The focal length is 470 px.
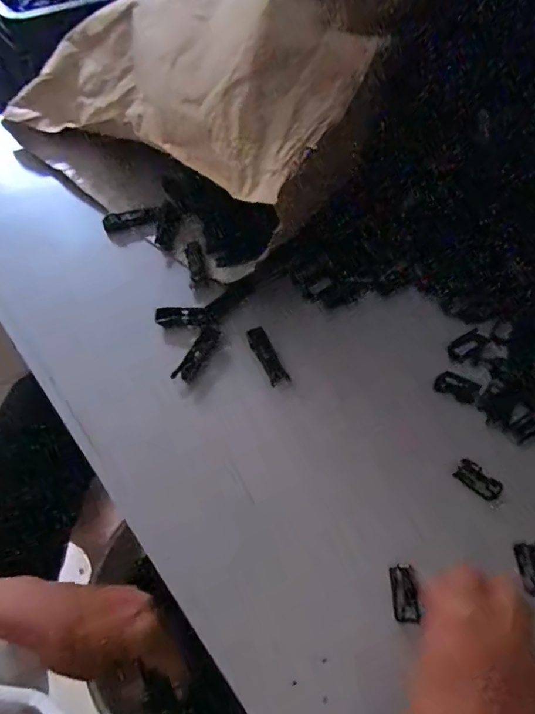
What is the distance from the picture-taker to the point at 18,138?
0.614 m

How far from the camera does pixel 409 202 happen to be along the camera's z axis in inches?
17.96

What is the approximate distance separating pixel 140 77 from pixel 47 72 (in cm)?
18.0

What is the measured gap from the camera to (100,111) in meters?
0.584

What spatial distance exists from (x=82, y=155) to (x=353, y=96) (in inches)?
13.71

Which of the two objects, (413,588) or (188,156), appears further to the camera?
(188,156)

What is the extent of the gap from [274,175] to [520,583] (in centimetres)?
38.6

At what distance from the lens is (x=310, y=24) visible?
0.398 metres

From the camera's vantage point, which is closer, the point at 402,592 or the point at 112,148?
the point at 402,592

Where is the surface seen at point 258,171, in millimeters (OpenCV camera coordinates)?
(-7, -153, 385)

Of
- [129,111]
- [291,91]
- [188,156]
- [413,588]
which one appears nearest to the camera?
[413,588]

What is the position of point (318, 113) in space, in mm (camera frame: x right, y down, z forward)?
(45, -215, 410)

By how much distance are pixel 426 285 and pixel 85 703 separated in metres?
0.536

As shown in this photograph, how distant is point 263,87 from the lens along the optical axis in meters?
0.396

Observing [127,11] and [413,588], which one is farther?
[127,11]

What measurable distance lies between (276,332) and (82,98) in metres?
0.403

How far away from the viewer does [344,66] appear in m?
0.406

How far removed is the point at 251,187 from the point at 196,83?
19.0 cm

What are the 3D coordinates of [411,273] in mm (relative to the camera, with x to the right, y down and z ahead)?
(149, -86, 482)

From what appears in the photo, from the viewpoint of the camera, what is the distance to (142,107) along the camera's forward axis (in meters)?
0.519

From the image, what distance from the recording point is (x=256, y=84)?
0.396m

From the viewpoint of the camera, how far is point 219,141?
40.1 cm

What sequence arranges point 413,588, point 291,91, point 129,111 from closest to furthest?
point 413,588 → point 291,91 → point 129,111
